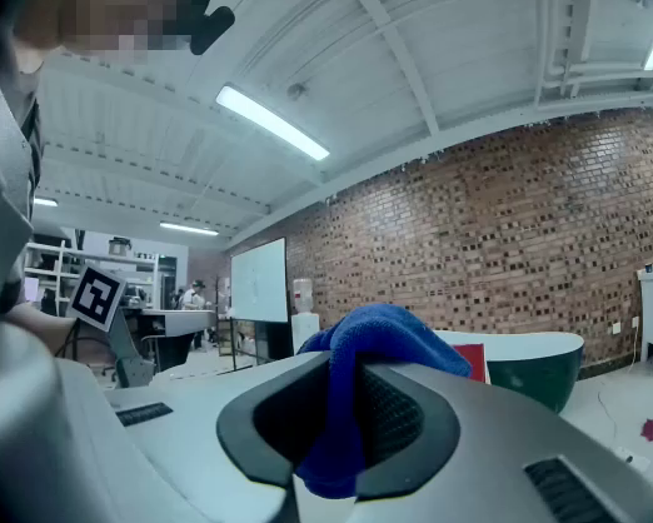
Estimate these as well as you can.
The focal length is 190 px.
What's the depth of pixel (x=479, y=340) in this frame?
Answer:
4.5 feet.
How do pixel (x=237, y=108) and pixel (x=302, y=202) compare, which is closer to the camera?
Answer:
Pixel (x=237, y=108).
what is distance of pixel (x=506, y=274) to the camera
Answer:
4.5 feet.
